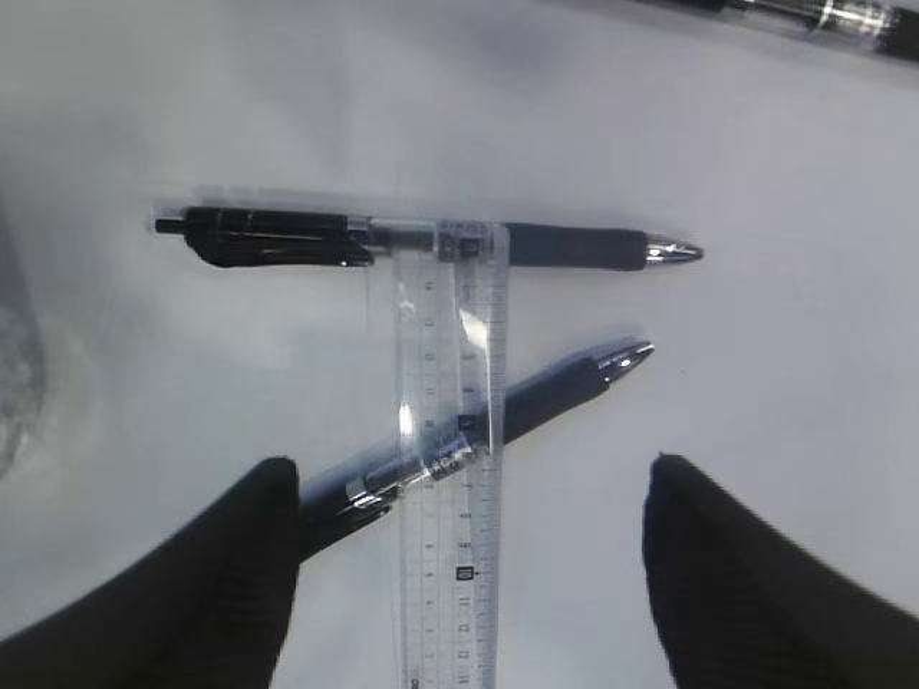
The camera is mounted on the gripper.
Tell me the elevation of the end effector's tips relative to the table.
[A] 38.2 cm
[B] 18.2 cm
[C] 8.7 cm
[C] 8.7 cm
